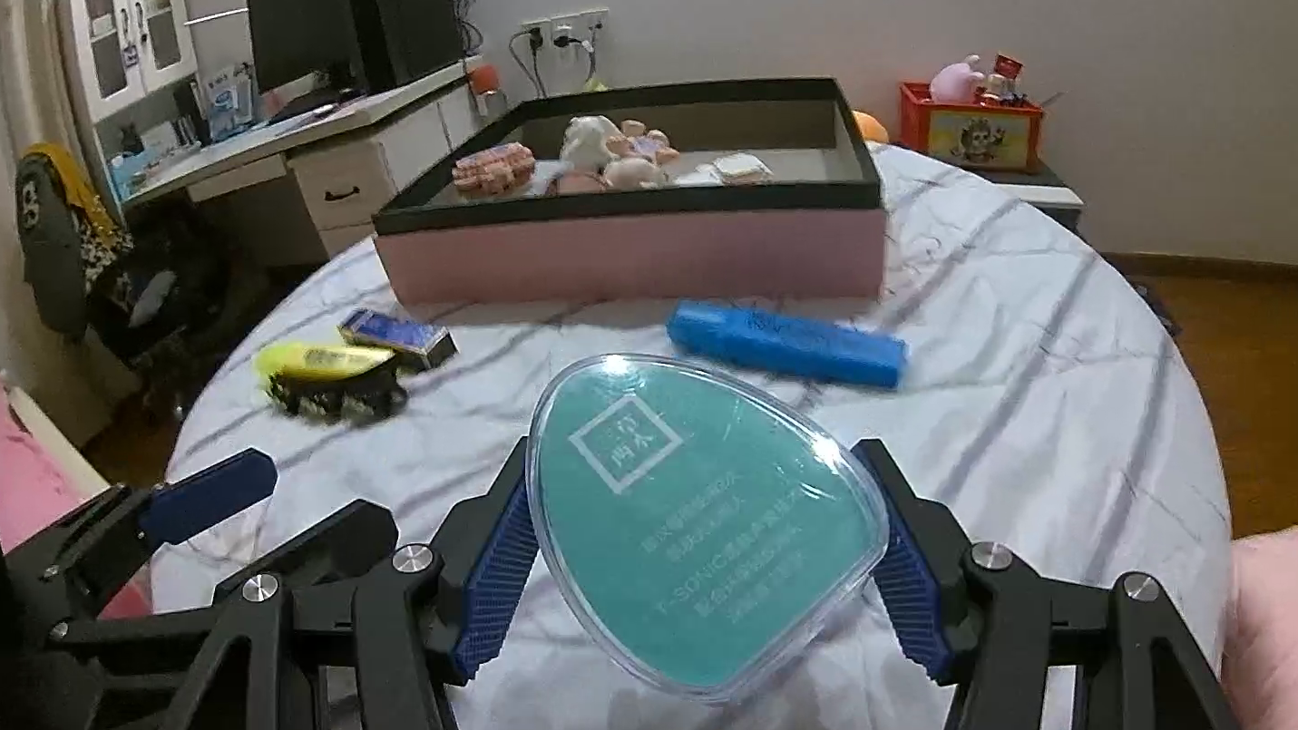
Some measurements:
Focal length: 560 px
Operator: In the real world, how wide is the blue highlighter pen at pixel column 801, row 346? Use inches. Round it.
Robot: 1 in, roughly.
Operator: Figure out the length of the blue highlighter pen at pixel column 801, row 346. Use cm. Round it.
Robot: Looks like 10 cm.
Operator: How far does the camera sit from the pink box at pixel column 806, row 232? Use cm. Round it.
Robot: Approximately 25 cm.
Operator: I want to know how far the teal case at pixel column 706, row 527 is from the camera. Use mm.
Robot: Roughly 86 mm from the viewpoint.
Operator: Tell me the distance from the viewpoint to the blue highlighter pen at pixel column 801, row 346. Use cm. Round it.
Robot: I'd say 22 cm.
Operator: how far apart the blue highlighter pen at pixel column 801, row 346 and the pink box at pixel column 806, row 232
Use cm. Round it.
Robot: My estimate is 6 cm.
